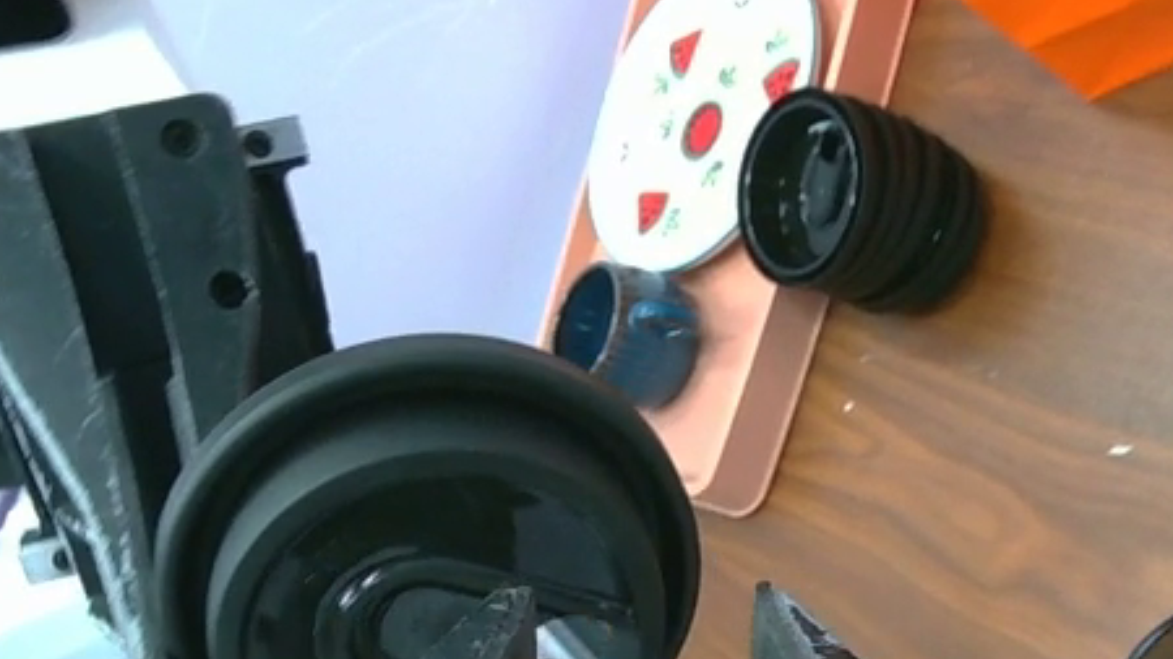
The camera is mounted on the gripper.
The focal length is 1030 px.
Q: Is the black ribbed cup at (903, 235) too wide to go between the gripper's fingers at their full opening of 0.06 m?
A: yes
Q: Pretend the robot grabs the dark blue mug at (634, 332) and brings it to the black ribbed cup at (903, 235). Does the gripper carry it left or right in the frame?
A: right
